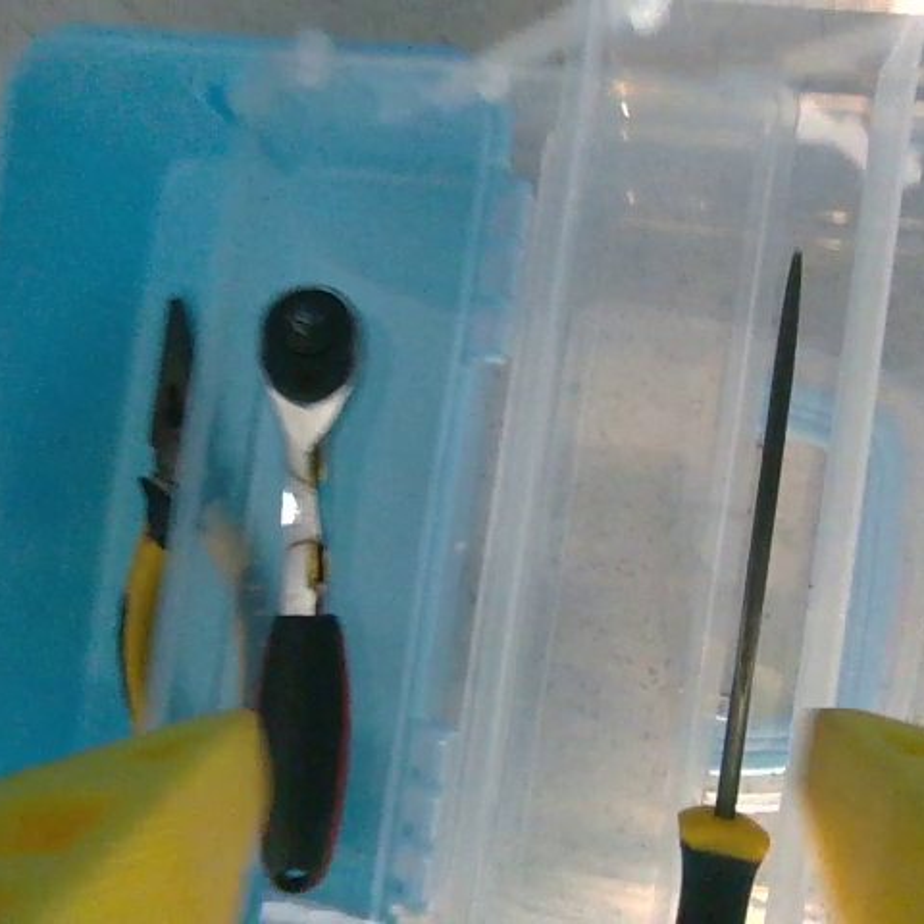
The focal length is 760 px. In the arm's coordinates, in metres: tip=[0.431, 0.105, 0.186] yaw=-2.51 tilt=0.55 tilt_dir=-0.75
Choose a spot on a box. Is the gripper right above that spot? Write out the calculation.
Box: pixel (62, 289)
Going straight down, the gripper lands at: (584, 608)
Error right in the picture ~ -0.170 m
Error up in the picture ~ 0.108 m
Picture right, in the arm's axes = (cos(yaw), sin(yaw)) = (cos(-2.51), sin(-2.51)) = (-0.807, -0.590)
Picture up, in the arm's axes = (-sin(yaw), cos(yaw)) = (0.590, -0.807)
Move = error right * picture right + error up * picture up = -0.170 * (-0.807, -0.590) + 0.108 * (0.590, -0.807) = (0.201, 0.013) m
Goal = tip + move = (0.431, 0.105) + (0.201, 0.013) = (0.632, 0.118) m
Length of the move = sqrt(0.201**2 + 0.013**2) = 0.201 m
Lined up (within 0.02 m)? 0.201 >= 0.02, so no
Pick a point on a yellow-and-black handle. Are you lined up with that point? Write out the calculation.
Yellow-and-black handle: pixel (751, 580)
Going straight down, the gripper lands at: (584, 608)
Error right in the picture ~ 0.037 m
Error up in the picture ~ 0.017 m
Picture right, in the arm's axes = (cos(yaw), sin(yaw)) = (cos(-2.51), sin(-2.51)) = (-0.807, -0.590)
Picture up, in the arm's axes = (-sin(yaw), cos(yaw)) = (0.590, -0.807)
Move = error right * picture right + error up * picture up = 0.037 * (-0.807, -0.590) + 0.017 * (0.590, -0.807) = (-0.020, -0.036) m
Goal = tip + move = (0.431, 0.105) + (-0.020, -0.036) = (0.411, 0.069) m
Length of the move = sqrt((-0.020)**2 + (-0.036)**2) = 0.041 m
Lined up (within 0.02 m)? 0.041 >= 0.02, so no
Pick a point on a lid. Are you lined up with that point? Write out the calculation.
Lid: pixel (632, 484)
Going straight down, the gripper lands at: (584, 608)
Error right in the picture ~ 0.017 m
Error up in the picture ~ 0.043 m
Picture right, in the arm's axes = (cos(yaw), sin(yaw)) = (cos(-2.51), sin(-2.51)) = (-0.807, -0.590)
Picture up, in the arm's axes = (-sin(yaw), cos(yaw)) = (0.590, -0.807)
Move = error right * picture right + error up * picture up = 0.017 * (-0.807, -0.590) + 0.043 * (0.590, -0.807) = (0.012, -0.045) m
Goal = tip + move = (0.431, 0.105) + (0.012, -0.045) = (0.443, 0.060) m
Length of the move = sqrt(0.012**2 + (-0.045)**2) = 0.047 m
Lined up (within 0.02 m)? 0.047 >= 0.02, so no
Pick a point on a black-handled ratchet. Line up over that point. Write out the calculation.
Black-handled ratchet: pixel (301, 597)
Going straight down, the gripper lands at: (584, 608)
Error right in the picture ~ -0.068 m
Error up in the picture ~ 0.011 m
Picture right, in the arm's axes = (cos(yaw), sin(yaw)) = (cos(-2.51), sin(-2.51)) = (-0.807, -0.590)
Picture up, in the arm's axes = (-sin(yaw), cos(yaw)) = (0.590, -0.807)
Move = error right * picture right + error up * picture up = -0.068 * (-0.807, -0.590) + 0.011 * (0.590, -0.807) = (0.061, 0.031) m
Goal = tip + move = (0.431, 0.105) + (0.061, 0.031) = (0.492, 0.136) m
Length of the move = sqrt(0.061**2 + 0.031**2) = 0.068 m
Lined up before moving (within 0.02 m)? 0.068 >= 0.02, so no
